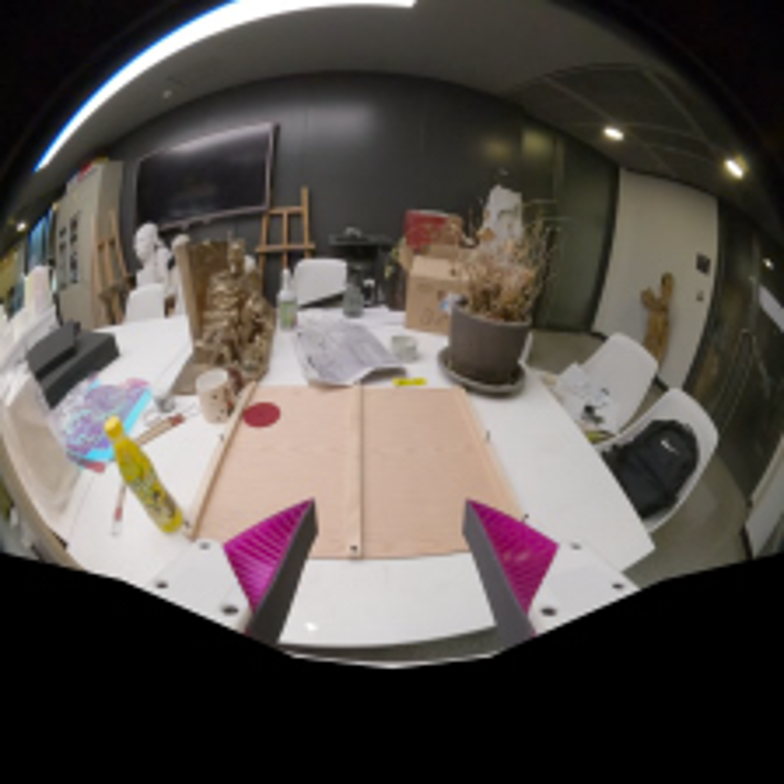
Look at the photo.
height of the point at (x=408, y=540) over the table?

It's 0.0 centimeters up.

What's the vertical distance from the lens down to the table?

The camera is at 43.9 centimeters.

